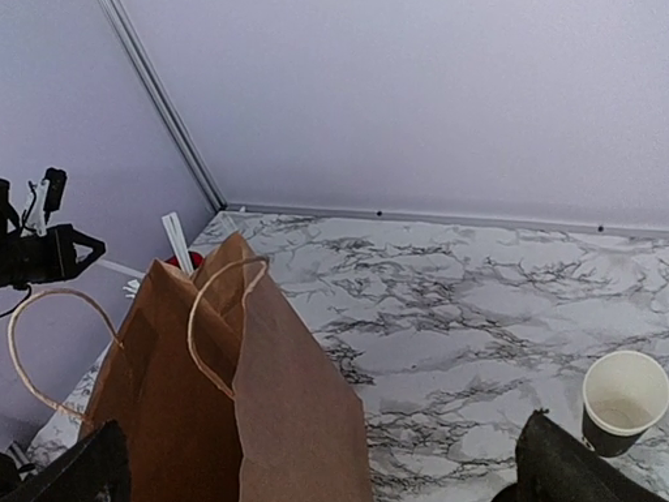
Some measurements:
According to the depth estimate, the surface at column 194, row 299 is 0.383 m from the camera.
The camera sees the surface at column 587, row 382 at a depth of 0.373 m.
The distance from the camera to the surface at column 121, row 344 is 0.327 m.
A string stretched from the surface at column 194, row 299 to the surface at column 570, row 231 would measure 0.572 m.
